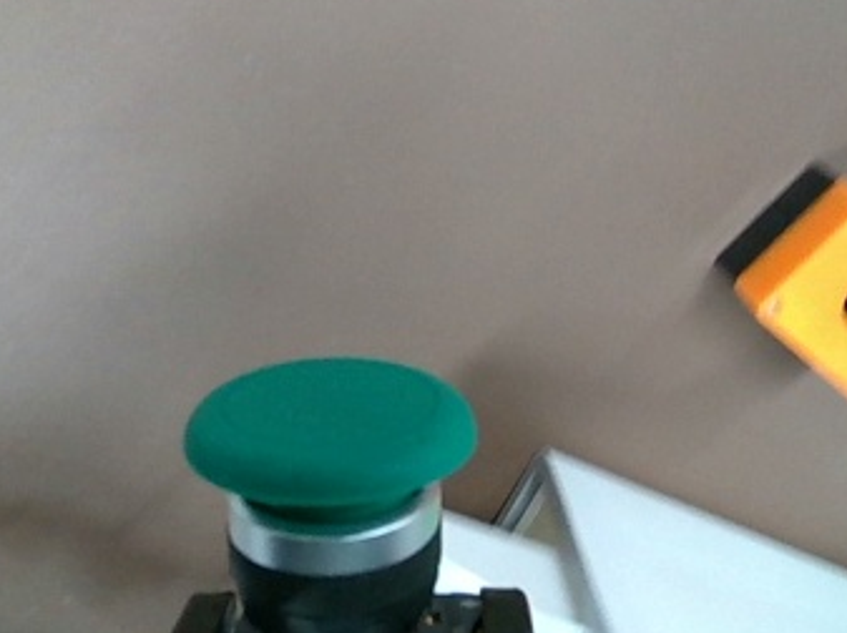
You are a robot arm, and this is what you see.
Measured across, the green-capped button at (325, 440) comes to 3.8 cm.
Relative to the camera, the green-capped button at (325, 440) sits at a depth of 12.3 cm.
